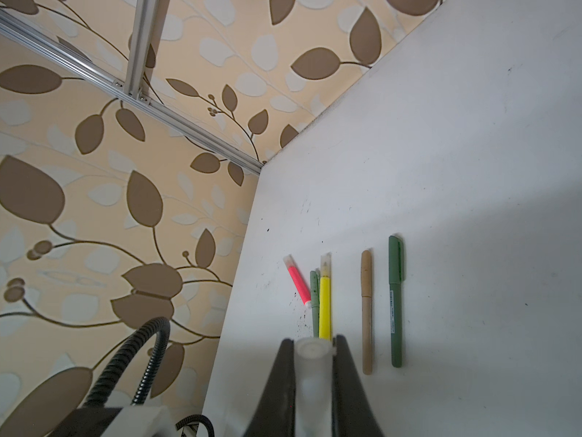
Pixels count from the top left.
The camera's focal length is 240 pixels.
[INFO] distance camera to the point at [156, 236] (cm): 68.5
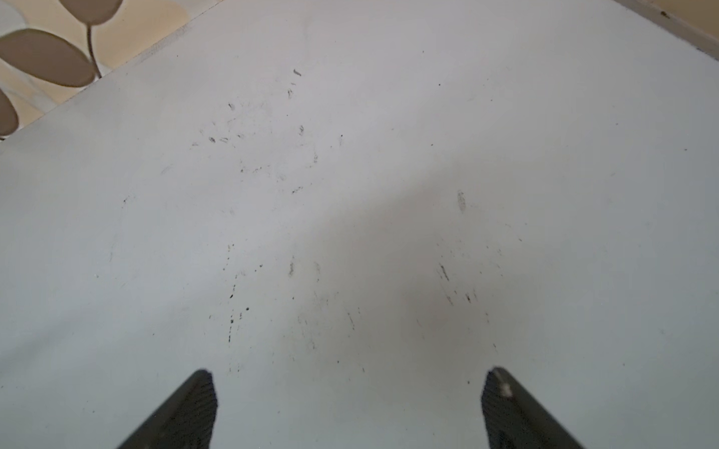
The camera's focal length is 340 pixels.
[INFO] distance camera to the point at [304, 388] (cm): 20.0
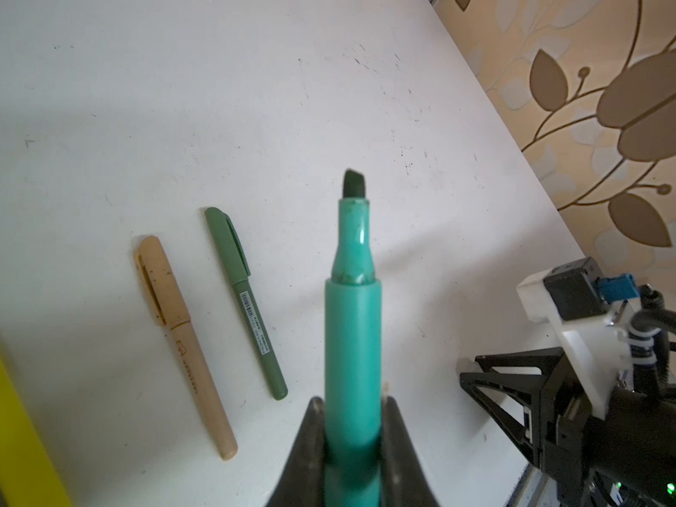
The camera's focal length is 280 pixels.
[INFO] distance camera to the point at [50, 465] (cm): 14.3
